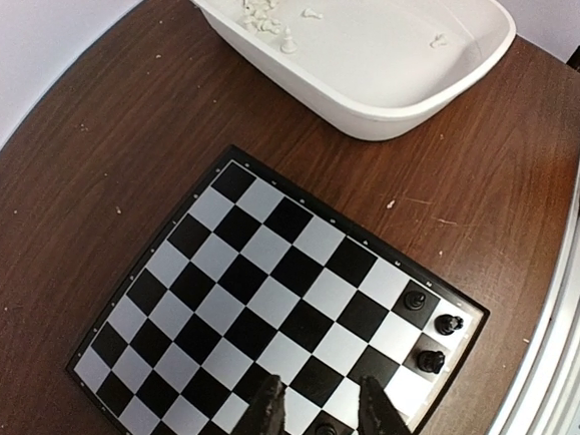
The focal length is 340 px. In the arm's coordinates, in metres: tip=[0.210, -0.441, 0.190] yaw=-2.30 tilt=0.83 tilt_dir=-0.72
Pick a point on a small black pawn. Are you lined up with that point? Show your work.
Small black pawn: at (446, 324)
Going straight down, the gripper lands at: (323, 367)
Offset right in the image ≈ 0.095 m
Offset up in the image ≈ 0.030 m
Image right, in the arm's axes = (cos(yaw), sin(yaw)) = (cos(-2.30), sin(-2.30)) = (-0.666, -0.746)
Image up, in the arm's axes = (-sin(yaw), cos(yaw)) = (0.746, -0.666)
Move = offset right × image right + offset up × image up = 0.095 × (-0.666, -0.746) + 0.030 × (0.746, -0.666) = (-0.041, -0.091) m
Goal = tip + move = (0.210, -0.441) + (-0.041, -0.091) = (0.169, -0.532) m
Length of the move = √((-0.041)² + (-0.091)²) = 0.100 m
Lined up (within 0.02 m)? 0.100 ≥ 0.02, so no
